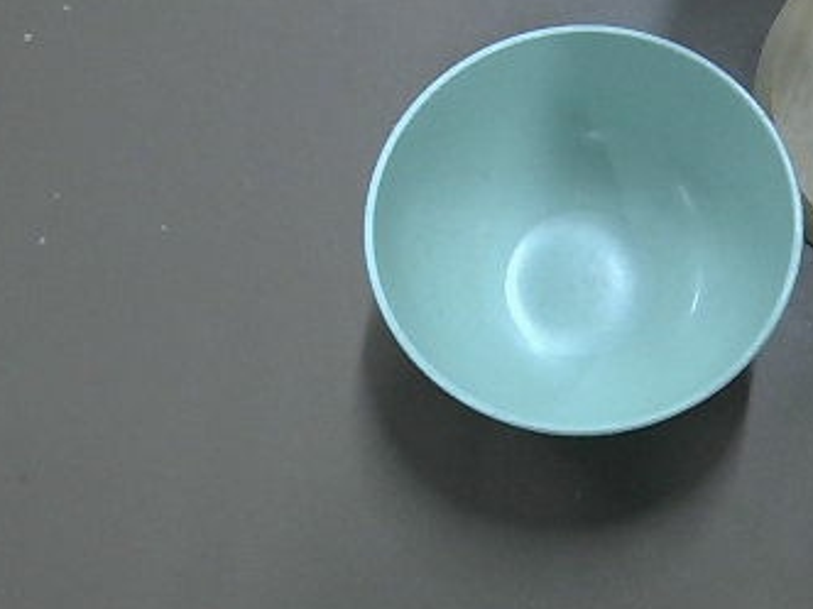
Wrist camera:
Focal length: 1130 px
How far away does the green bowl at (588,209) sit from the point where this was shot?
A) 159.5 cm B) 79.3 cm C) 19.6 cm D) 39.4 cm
D) 39.4 cm
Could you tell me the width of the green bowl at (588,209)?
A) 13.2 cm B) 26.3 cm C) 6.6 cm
A) 13.2 cm
